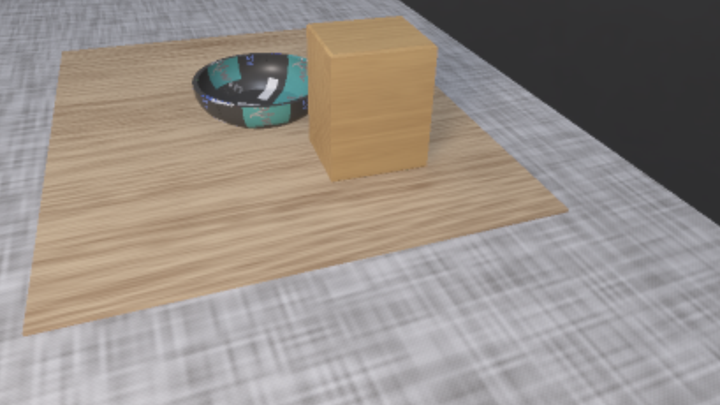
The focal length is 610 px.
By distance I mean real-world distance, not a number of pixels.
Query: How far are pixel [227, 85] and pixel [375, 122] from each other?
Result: 6.2 inches.
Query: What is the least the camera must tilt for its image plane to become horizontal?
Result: 54 degrees.
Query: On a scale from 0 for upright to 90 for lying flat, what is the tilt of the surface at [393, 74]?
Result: 0 degrees.
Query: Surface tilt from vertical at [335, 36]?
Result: 90 degrees.
